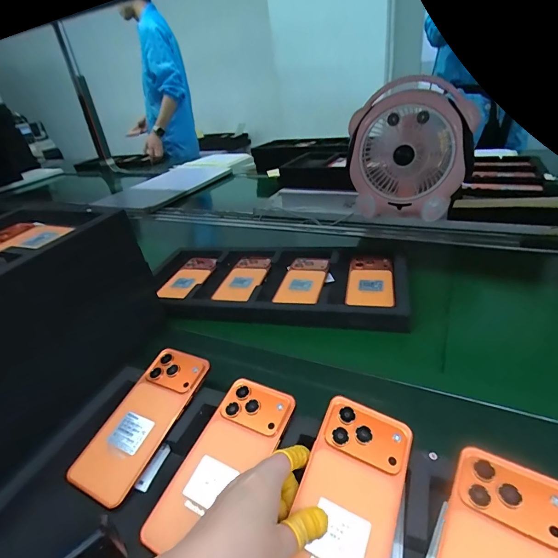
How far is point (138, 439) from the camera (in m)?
0.372
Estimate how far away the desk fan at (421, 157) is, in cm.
75.5
